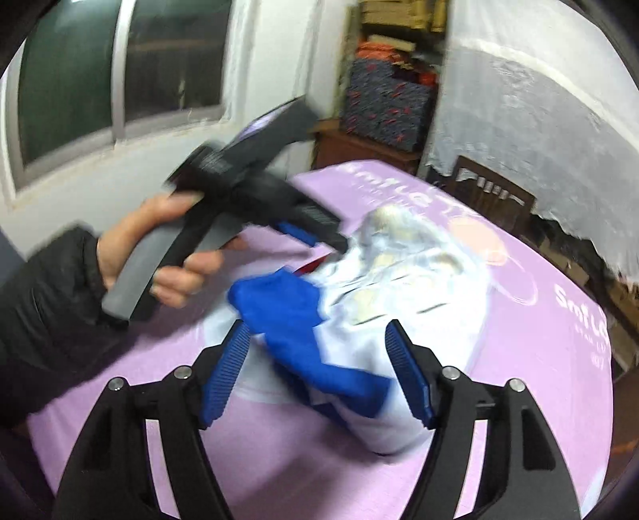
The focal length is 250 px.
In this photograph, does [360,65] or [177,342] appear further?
[360,65]

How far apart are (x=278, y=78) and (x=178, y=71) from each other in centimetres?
54.4

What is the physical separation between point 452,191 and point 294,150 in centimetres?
95.0

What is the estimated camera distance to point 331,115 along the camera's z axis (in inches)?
55.99

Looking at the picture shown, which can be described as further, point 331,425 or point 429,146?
point 429,146

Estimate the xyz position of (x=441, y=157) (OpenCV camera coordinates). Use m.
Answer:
(0.558, -0.470, 0.924)

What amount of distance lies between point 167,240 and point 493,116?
1118 mm

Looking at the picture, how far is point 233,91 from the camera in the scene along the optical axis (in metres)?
0.98

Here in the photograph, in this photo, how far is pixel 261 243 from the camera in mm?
312

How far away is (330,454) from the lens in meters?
0.14

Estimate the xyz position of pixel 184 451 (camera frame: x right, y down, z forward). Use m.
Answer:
(-0.032, 0.045, 0.041)

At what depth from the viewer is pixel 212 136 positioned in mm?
1034

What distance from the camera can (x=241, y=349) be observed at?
0.10 m

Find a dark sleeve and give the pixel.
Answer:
(48,300)

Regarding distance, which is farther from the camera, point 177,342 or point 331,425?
point 177,342

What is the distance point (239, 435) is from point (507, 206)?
1000mm

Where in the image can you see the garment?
(399, 280)

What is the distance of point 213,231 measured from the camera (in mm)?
170

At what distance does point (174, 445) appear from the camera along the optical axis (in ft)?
0.14
